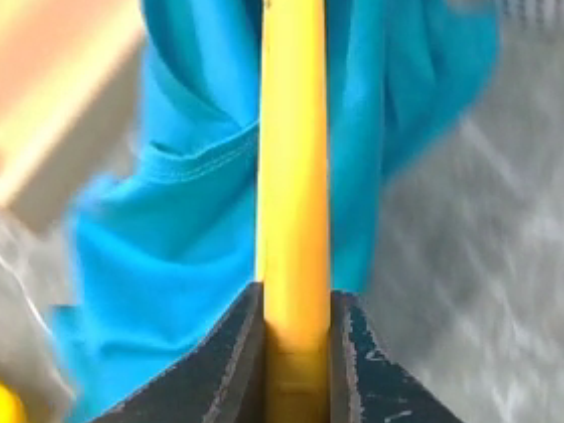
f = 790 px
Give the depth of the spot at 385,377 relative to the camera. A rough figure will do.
It's roughly 10 centimeters from the lens.
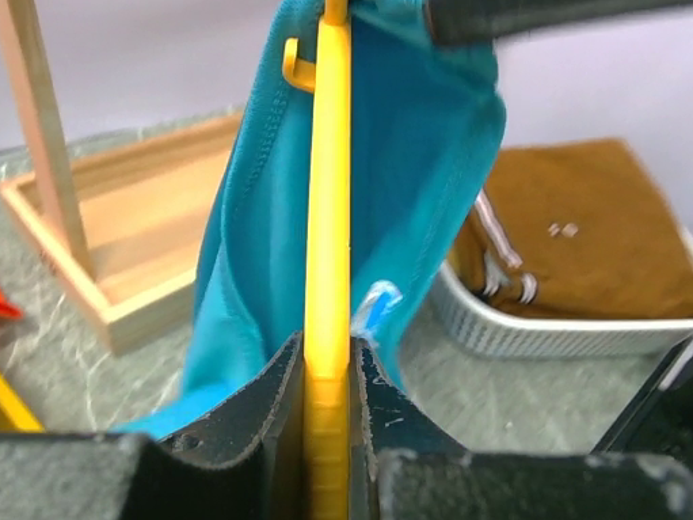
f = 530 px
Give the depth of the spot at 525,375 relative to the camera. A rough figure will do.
It's roughly 56 centimeters from the lens.
